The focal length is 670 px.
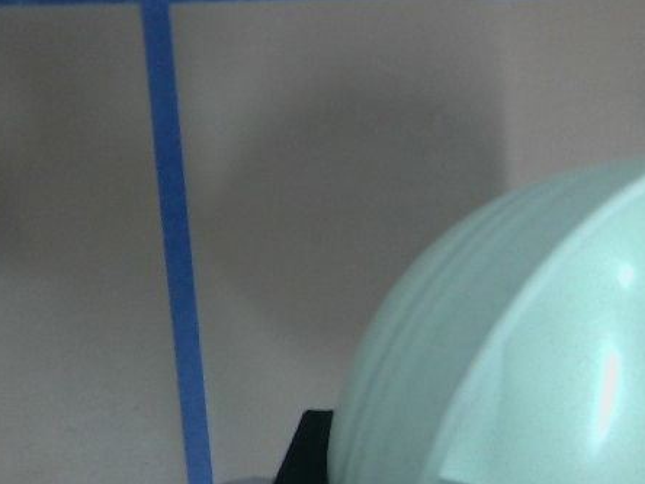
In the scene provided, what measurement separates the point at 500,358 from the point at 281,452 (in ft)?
0.447

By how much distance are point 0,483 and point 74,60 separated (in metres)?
0.152

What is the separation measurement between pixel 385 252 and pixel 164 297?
0.092 meters

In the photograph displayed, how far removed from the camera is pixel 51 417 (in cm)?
24.1

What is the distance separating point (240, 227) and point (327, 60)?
72 mm

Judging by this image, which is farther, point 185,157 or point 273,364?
point 273,364

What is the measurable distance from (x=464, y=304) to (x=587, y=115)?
0.233 meters

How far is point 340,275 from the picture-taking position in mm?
274

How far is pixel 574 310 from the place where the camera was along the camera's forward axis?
0.169 meters

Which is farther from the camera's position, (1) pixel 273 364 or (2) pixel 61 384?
(1) pixel 273 364

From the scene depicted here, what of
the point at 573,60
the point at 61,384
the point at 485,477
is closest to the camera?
the point at 485,477

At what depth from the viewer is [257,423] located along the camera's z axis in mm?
269

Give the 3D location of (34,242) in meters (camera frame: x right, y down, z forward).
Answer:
(-0.100, 0.000, 0.228)

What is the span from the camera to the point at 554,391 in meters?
0.176

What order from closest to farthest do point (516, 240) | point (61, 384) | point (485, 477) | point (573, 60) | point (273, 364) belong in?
1. point (516, 240)
2. point (485, 477)
3. point (61, 384)
4. point (273, 364)
5. point (573, 60)

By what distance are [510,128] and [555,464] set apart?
0.157m

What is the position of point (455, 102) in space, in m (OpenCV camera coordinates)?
(0.055, -0.058, 0.280)

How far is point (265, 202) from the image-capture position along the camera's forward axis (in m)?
0.257

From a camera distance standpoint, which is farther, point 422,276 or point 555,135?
point 555,135

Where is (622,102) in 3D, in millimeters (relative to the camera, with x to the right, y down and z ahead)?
(137, -64, 313)

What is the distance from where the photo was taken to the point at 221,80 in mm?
242

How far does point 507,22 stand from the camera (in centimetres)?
28.2

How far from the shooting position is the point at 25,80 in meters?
0.218
